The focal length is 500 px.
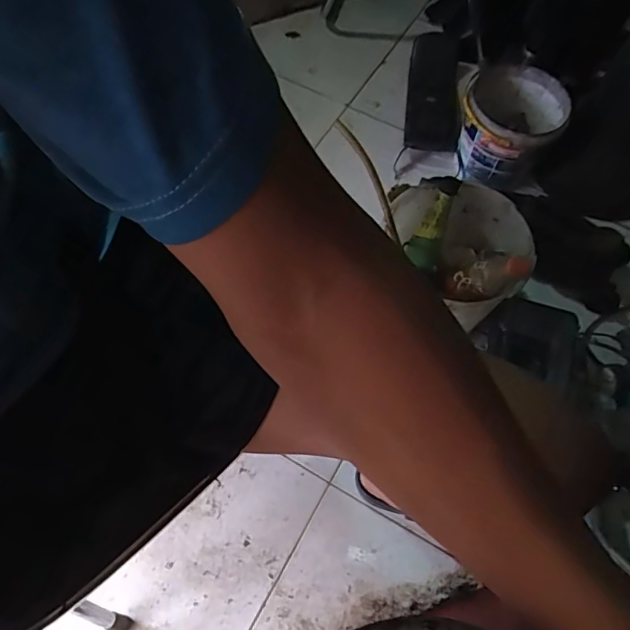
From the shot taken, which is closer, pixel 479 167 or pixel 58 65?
pixel 58 65

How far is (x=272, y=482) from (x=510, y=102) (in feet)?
3.322

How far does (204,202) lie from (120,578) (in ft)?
2.741

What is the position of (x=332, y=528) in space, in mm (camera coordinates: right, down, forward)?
(30, 357, 834)

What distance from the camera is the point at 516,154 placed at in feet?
3.387

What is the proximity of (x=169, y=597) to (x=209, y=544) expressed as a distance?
0.310 ft

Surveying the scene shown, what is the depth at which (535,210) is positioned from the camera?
41.20 inches

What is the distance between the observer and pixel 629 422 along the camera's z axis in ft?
2.784

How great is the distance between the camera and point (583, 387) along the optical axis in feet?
2.927

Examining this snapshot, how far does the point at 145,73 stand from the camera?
0.136 m

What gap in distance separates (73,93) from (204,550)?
821 mm

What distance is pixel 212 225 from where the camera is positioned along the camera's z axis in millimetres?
164

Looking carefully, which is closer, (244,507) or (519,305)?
(244,507)

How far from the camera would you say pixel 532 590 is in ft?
0.681

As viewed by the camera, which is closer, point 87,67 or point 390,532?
point 87,67

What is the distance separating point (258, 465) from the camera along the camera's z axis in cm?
88.4

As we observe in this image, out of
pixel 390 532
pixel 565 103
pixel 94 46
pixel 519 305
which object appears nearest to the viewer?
pixel 94 46

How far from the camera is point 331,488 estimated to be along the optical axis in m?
0.865

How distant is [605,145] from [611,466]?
0.681 m

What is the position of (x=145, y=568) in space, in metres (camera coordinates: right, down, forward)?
(-0.274, 0.410, 0.807)

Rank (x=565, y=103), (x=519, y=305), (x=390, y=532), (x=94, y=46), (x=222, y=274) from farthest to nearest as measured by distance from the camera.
(x=565, y=103) > (x=519, y=305) > (x=390, y=532) > (x=222, y=274) > (x=94, y=46)

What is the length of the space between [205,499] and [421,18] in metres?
1.504

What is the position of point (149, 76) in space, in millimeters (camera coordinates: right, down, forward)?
(-45, -64, 136)
